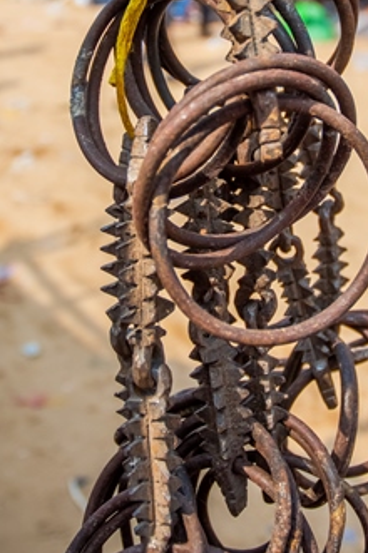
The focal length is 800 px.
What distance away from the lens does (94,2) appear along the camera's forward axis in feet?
34.8

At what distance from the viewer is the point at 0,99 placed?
6.33 m

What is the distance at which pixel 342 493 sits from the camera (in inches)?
34.6

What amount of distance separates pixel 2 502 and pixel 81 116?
6.43ft

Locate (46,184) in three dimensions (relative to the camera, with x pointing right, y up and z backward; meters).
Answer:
(-0.80, 0.54, -4.61)

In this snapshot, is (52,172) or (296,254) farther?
(52,172)

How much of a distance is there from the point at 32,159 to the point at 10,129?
0.73 metres

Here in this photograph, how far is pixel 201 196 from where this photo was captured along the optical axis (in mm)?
784

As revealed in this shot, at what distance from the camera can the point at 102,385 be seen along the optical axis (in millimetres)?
2950

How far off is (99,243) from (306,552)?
3.27 m

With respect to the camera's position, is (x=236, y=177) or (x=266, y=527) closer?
(x=236, y=177)

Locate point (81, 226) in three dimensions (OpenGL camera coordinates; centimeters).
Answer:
(-53, 26, -409)

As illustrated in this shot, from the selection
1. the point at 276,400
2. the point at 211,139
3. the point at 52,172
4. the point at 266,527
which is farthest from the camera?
the point at 52,172

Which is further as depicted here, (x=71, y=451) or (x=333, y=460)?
(x=71, y=451)

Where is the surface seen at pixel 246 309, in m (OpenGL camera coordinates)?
(0.07, -0.03, -0.84)

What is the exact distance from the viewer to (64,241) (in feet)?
12.9

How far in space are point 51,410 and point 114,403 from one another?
22 cm

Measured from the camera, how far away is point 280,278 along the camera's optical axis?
0.92m

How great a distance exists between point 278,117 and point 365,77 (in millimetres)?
6430

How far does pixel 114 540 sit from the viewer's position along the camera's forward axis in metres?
2.41

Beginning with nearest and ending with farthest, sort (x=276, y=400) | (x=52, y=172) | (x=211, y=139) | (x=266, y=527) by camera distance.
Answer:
(x=211, y=139) → (x=276, y=400) → (x=266, y=527) → (x=52, y=172)

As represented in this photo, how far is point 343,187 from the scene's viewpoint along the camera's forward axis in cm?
455

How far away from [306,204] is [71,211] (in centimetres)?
360
